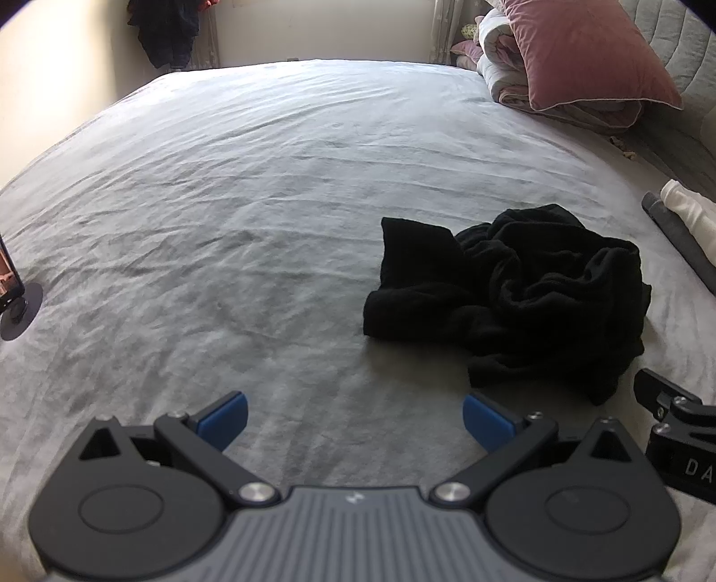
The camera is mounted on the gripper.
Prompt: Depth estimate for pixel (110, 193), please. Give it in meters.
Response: about 0.388 metres

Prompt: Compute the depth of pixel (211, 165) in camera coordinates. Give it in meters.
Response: about 0.414 metres

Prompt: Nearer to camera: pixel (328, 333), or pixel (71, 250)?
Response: pixel (328, 333)

